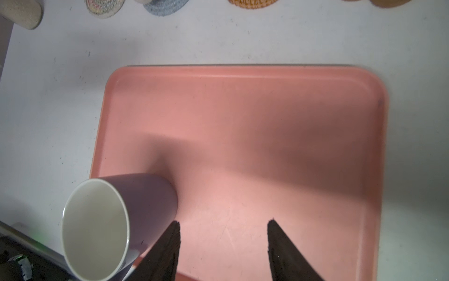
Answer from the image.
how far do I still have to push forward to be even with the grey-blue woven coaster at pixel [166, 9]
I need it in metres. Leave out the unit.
0.253
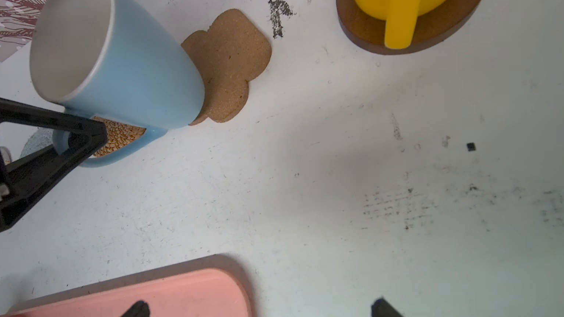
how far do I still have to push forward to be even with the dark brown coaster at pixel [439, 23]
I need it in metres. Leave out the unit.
0.150
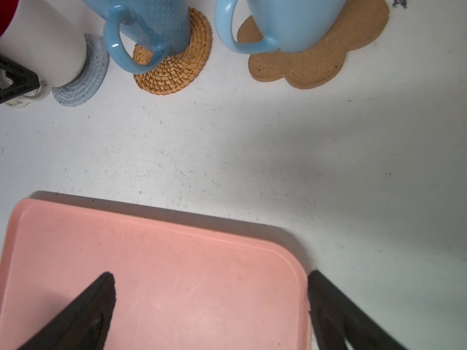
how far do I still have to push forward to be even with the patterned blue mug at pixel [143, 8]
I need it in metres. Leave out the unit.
0.144
